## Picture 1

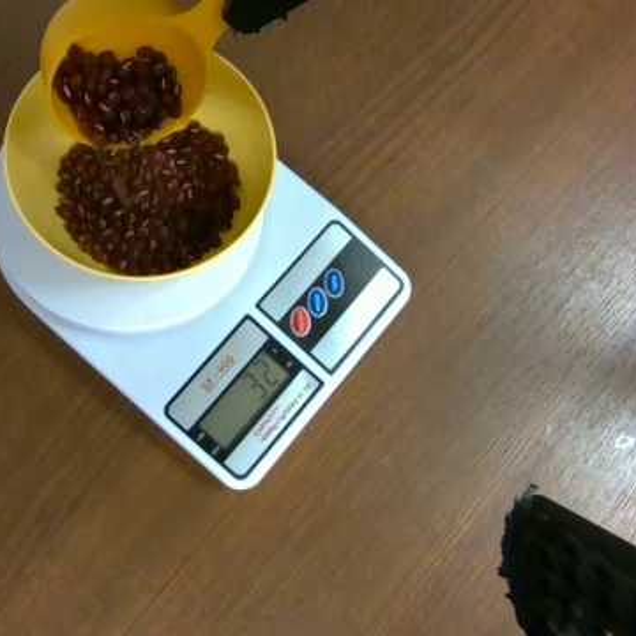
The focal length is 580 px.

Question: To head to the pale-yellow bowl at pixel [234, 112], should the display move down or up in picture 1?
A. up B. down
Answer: A

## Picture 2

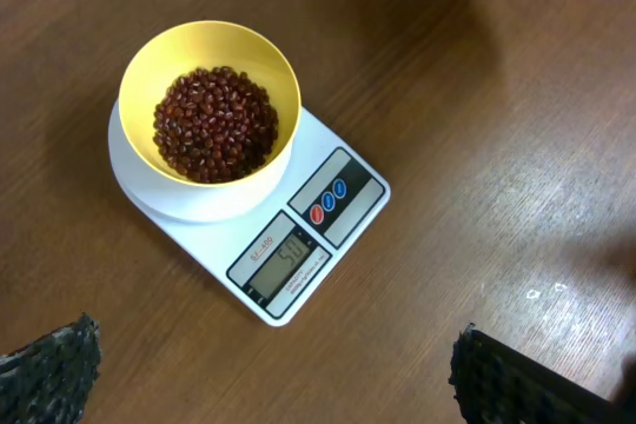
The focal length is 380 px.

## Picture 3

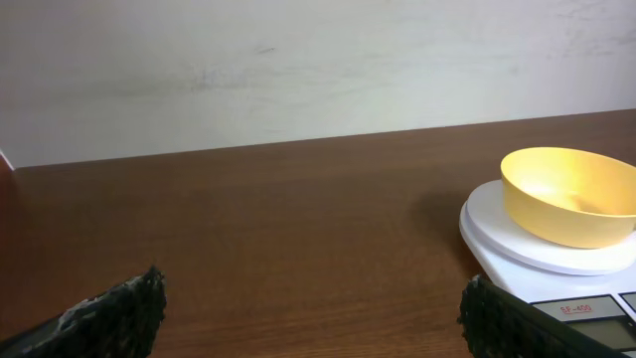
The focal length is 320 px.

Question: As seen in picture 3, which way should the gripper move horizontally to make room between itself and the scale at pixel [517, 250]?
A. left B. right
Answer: A

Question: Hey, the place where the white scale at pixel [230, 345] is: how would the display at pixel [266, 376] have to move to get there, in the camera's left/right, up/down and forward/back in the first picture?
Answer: left: 1.9 centimetres, up: 1.7 centimetres and back: 0.3 centimetres

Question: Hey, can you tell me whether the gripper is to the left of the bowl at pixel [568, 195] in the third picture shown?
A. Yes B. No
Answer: A

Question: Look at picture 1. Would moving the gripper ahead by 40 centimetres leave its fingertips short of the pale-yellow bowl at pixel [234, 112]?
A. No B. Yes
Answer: A

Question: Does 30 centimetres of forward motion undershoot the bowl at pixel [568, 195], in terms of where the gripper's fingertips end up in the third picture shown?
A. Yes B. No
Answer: B

